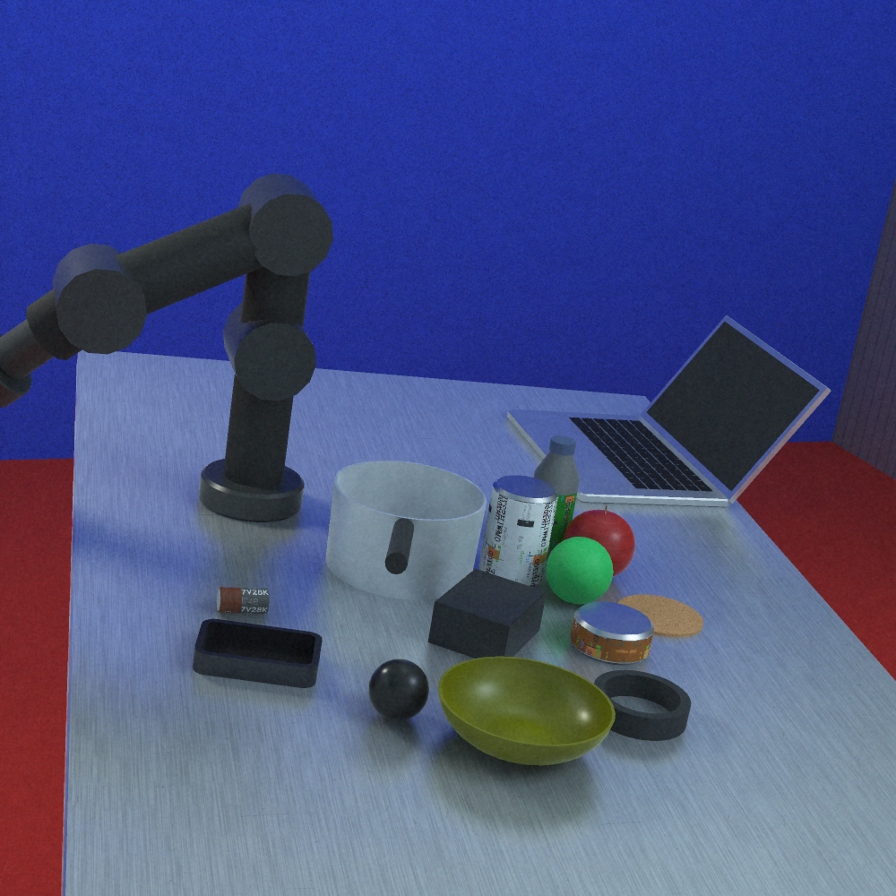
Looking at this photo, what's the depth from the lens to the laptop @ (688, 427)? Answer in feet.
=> 7.9 feet.
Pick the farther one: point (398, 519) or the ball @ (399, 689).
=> Point (398, 519).
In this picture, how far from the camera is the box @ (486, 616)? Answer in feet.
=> 5.6 feet.
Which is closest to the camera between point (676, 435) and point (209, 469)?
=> Point (209, 469).
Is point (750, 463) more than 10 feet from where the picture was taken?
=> No.
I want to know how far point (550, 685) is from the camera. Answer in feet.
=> 5.4 feet.
